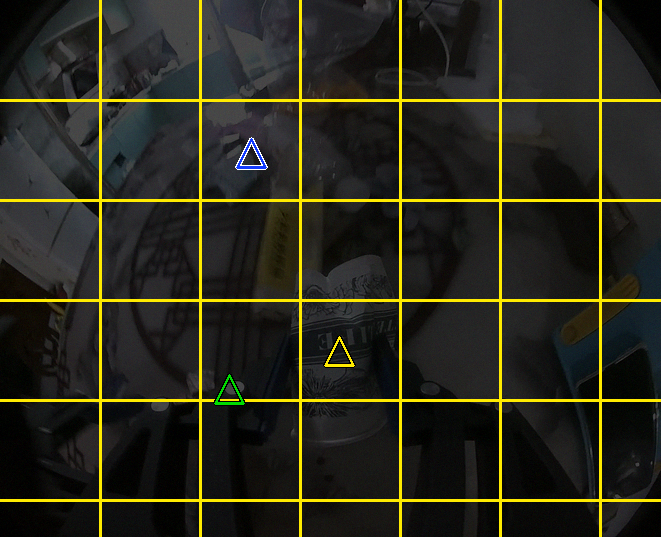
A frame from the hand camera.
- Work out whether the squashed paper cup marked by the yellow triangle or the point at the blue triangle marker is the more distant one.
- the point at the blue triangle marker
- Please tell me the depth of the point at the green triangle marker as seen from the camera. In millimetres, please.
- 74 mm
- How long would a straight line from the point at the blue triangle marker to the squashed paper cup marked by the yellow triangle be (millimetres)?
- 339 mm
